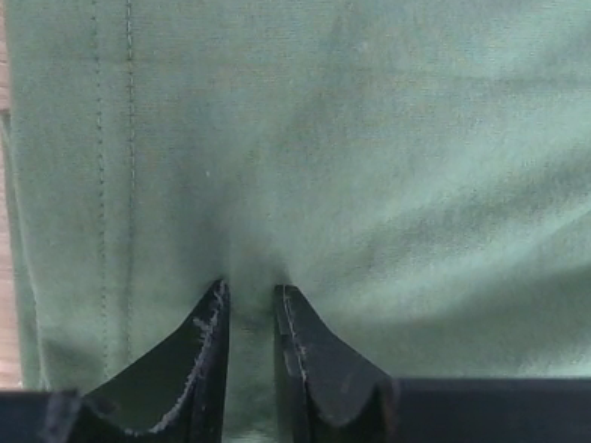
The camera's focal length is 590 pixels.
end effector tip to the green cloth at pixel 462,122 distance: 0.067 m.
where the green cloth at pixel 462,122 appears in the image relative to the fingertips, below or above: Above.
